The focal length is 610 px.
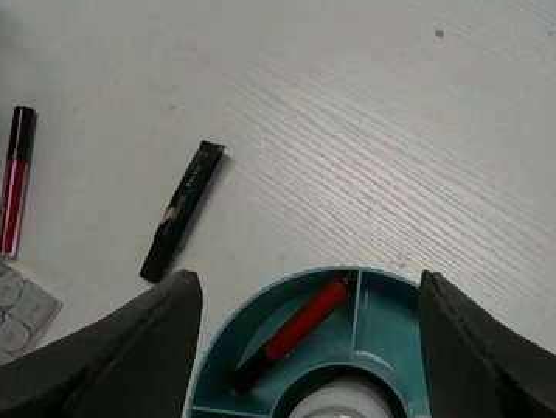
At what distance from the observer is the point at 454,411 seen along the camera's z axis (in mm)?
104

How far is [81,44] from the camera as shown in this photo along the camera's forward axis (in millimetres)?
446

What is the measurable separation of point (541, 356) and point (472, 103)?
0.323 m

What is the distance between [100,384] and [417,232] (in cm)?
31.3

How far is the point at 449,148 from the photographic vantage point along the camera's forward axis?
385mm

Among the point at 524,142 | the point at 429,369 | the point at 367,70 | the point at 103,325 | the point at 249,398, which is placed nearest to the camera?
the point at 103,325

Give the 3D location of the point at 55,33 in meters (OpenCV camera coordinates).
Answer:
(-0.158, -0.126, 0.452)

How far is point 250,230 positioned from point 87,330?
29.2cm

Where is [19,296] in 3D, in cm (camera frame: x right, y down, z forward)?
(-16.7, 5.7, 40.9)

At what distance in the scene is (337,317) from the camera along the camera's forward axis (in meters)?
0.330

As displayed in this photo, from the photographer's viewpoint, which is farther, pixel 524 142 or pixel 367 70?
pixel 367 70

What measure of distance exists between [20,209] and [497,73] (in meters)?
0.332

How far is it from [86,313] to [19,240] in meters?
0.070

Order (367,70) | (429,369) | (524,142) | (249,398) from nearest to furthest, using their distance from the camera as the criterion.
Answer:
(429,369)
(249,398)
(524,142)
(367,70)

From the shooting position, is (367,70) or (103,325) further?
(367,70)

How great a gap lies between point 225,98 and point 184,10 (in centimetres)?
7.4

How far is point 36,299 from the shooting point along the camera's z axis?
16.00 inches

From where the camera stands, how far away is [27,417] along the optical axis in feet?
0.226

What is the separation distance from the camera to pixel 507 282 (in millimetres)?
363

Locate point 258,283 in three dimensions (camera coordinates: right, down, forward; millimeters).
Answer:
(-12, 48, 391)

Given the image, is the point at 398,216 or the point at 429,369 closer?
the point at 429,369

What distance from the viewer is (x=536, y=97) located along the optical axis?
38.1 cm

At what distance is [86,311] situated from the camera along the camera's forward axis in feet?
1.341
